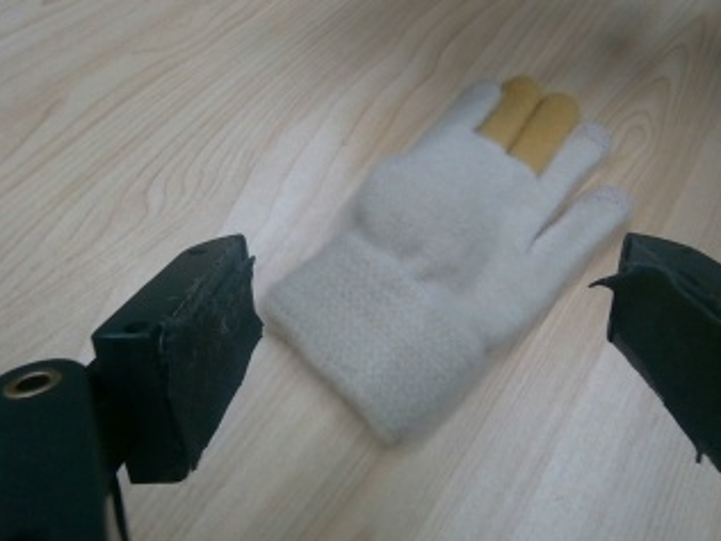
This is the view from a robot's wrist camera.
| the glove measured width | 9.0 cm. |
